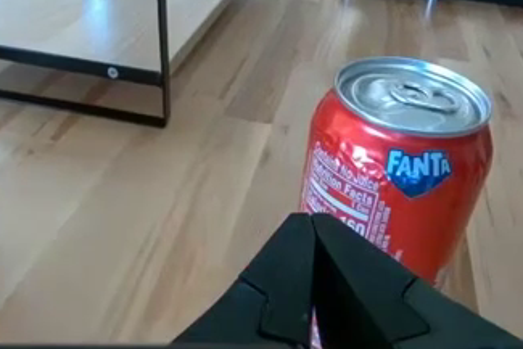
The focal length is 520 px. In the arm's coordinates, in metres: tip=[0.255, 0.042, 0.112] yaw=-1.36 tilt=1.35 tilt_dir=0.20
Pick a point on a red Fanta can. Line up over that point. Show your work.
Red Fanta can: at (401, 168)
Going straight down, the gripper lands: below the picture
Error right in the picture ≈ 0.034 m
Error up in the picture ≈ 0.053 m
Picture right, in the arm's axes = (cos(yaw), sin(yaw)) = (cos(-1.36), sin(-1.36)) = (0.209, -0.978)
Picture up, in the arm's axes = (-sin(yaw), cos(yaw)) = (0.978, 0.209)
Move = error right · picture right + error up · picture up = 0.034 · (0.209, -0.978) + 0.053 · (0.978, 0.209) = (0.059, -0.022) m
New position = tip + move = (0.255, 0.042) + (0.059, -0.022) = (0.314, 0.020) m
Length of the move = √(0.059² + (-0.022)²) = 0.063 m
Already lined up (within 0.02 m)? 0.063 ≥ 0.02, so no
